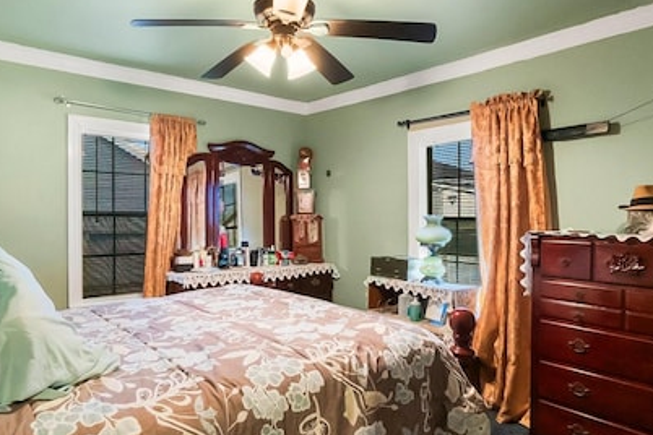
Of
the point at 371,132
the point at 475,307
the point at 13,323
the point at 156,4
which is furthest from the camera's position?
the point at 371,132

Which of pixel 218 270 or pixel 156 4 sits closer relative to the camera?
pixel 156 4

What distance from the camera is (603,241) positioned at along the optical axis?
2.40 meters

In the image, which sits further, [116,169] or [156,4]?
[116,169]

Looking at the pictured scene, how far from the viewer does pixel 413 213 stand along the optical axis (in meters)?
3.83

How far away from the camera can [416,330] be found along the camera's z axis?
2.07 meters

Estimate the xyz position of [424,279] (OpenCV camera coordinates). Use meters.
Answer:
(0.76, 0.48, 3.46)

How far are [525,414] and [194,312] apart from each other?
7.51 ft

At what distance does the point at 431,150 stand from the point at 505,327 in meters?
1.53

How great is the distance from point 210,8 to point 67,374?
206 centimetres

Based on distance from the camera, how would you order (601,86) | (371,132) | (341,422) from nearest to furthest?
(341,422) < (601,86) < (371,132)

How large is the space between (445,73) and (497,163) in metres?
0.93

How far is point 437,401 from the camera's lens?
196cm

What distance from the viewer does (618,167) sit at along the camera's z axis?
2774mm

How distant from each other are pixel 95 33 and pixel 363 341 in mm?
2603

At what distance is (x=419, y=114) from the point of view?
3.76 meters

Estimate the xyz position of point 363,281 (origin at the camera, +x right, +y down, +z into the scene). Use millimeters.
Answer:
(341, 610, 4273)

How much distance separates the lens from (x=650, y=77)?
8.64 feet

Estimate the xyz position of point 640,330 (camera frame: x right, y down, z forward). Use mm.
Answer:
(1567, 557, 2304)

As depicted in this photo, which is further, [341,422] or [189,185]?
[189,185]

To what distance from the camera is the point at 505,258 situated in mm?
3091

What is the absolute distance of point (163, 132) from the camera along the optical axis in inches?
143

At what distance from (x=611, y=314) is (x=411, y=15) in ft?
6.54
